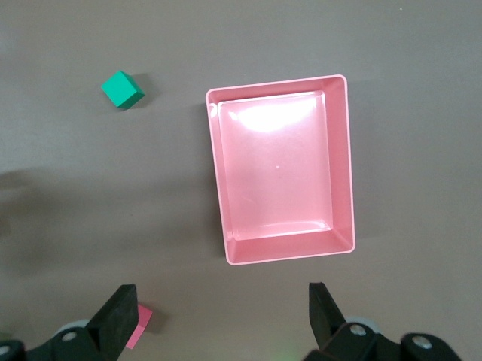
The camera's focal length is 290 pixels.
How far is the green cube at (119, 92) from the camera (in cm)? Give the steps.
Physical size ~ 5.5 cm
Edges: (111, 99), (134, 81)
Size in pixels = sqrt((134 - 111)**2 + (99 - 81)**2) = 29 px
Depth = focal length * physical size / size in pixels = 290 * 5.5 / 29 = 55.0 cm
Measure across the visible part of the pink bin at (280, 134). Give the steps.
Physical size ~ 32.4 cm
Edges: (275, 82), (295, 257)
Size in pixels = sqrt((295 - 275)**2 + (257 - 82)**2) = 176 px
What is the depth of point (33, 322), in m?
0.674
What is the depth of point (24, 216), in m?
0.631
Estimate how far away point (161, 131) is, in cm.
60.1
